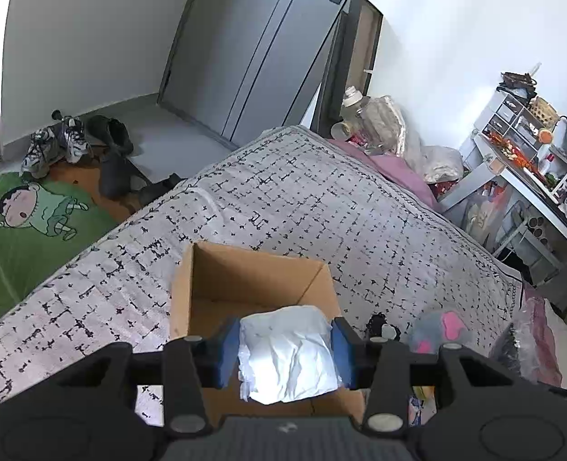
Q1. How far away from the viewer does the cluttered desk at pixel (562,177) sit in inches? Number only.
A1. 33.4

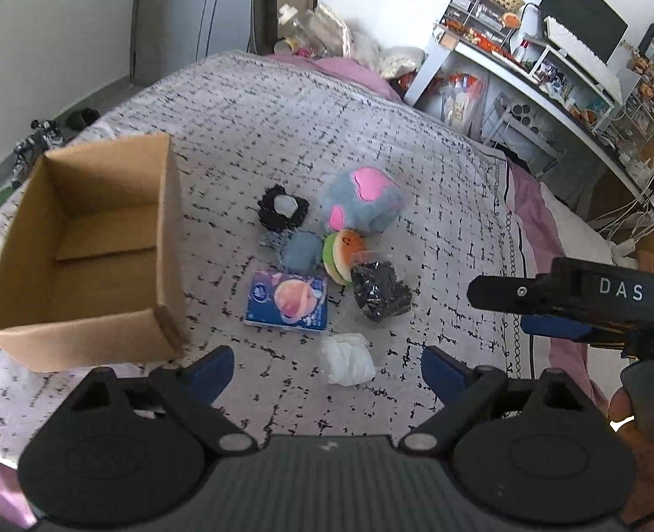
Q2. How far away from the viewer does the burger-shaped plush at pixel (343,256) sit in inches? Number only.
A2. 12.1

